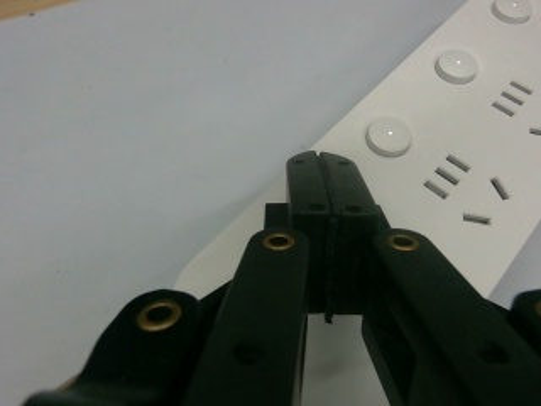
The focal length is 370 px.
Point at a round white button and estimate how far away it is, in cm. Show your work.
Position in the image: (389, 137)
Edges: (366, 137), (411, 137)
Apparent size = 411 - 366 = 45 px
Real size ~ 1.5 cm
Depth = focal length * real size / apparent size = 370 * 1.5 / 45 = 12.3 cm
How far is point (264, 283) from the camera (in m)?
0.064
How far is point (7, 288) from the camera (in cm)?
13.3
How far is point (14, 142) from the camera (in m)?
0.164
